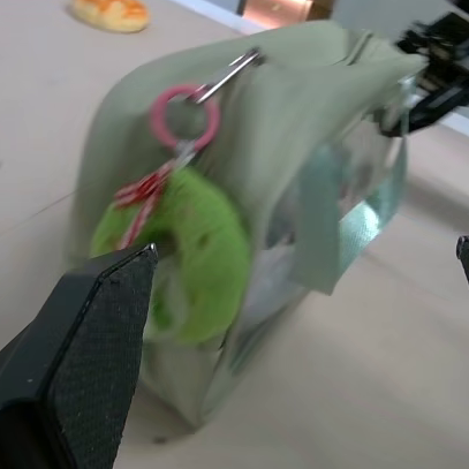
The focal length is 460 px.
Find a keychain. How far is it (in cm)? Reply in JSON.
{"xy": [188, 259], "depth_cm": 13.5}
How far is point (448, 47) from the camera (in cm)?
33.8
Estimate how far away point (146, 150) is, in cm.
15.7
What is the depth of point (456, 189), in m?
0.522
